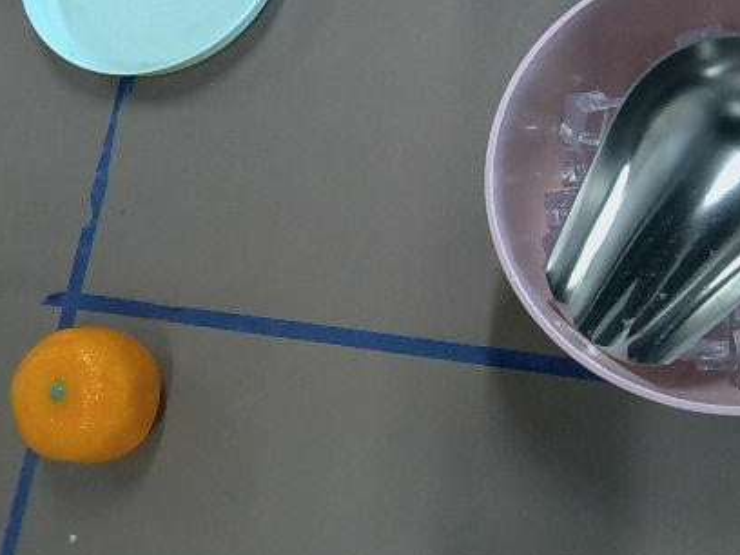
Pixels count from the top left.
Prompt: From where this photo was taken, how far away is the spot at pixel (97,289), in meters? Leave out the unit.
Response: 0.514

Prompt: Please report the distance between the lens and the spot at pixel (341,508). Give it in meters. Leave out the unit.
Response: 0.446

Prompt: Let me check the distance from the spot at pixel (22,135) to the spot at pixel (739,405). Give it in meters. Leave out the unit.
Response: 0.457

